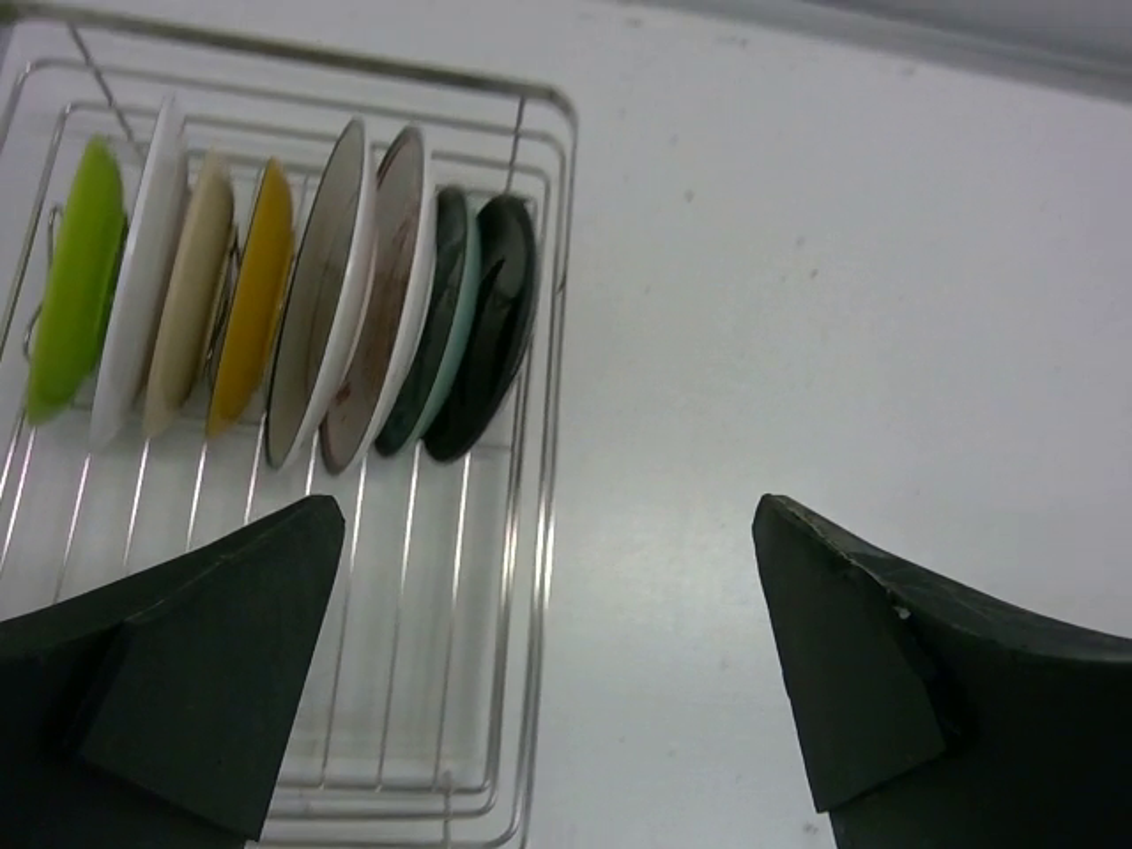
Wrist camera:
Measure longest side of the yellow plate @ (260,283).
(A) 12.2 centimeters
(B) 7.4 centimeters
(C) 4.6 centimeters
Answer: (A)
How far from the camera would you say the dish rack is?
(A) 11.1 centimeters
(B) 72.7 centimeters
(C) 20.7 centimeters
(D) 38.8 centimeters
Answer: (D)
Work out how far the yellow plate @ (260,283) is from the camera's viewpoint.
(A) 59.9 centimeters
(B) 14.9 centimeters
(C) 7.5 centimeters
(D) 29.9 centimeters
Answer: (D)
